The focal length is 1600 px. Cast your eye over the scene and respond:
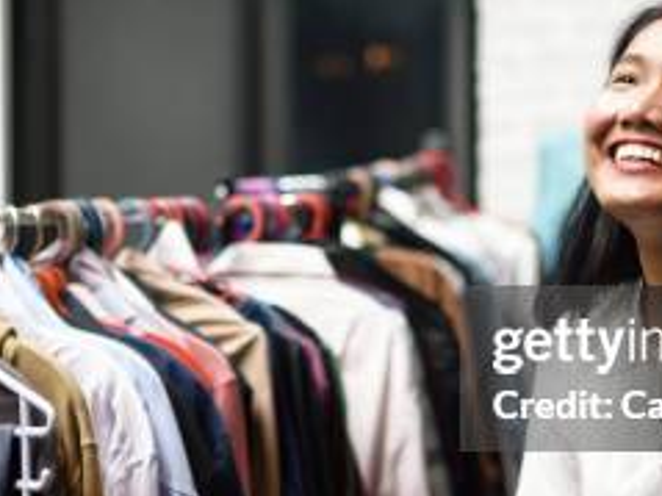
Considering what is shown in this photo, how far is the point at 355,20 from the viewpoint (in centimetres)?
430

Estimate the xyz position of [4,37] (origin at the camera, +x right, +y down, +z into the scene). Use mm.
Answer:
(-928, -598, 4509)

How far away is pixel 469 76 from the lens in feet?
13.4

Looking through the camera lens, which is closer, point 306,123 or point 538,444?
point 538,444

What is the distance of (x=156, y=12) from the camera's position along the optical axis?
4.51m

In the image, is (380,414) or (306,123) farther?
(306,123)

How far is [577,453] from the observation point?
1.71m

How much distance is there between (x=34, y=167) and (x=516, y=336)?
104 inches

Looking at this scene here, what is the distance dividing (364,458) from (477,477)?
0.31 meters

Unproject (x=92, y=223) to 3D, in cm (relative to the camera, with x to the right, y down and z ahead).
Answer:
(-34, -4, 227)

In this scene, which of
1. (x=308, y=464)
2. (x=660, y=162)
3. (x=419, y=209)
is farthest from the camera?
(x=419, y=209)

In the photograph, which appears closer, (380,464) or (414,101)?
(380,464)

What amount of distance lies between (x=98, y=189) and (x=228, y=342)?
95.9 inches

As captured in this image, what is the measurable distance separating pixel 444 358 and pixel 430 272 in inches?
6.9

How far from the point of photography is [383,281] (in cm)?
257

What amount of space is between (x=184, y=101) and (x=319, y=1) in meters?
0.49

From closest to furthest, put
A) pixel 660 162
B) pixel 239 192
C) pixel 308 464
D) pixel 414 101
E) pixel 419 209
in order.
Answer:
pixel 660 162
pixel 308 464
pixel 239 192
pixel 419 209
pixel 414 101

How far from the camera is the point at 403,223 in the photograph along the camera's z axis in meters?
3.04

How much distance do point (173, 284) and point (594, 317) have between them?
2.50ft

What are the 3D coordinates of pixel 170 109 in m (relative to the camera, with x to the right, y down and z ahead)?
(-0.46, -0.39, 4.52)

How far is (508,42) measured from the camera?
13.2 ft

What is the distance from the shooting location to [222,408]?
81.7 inches

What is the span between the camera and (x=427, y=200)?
348 cm
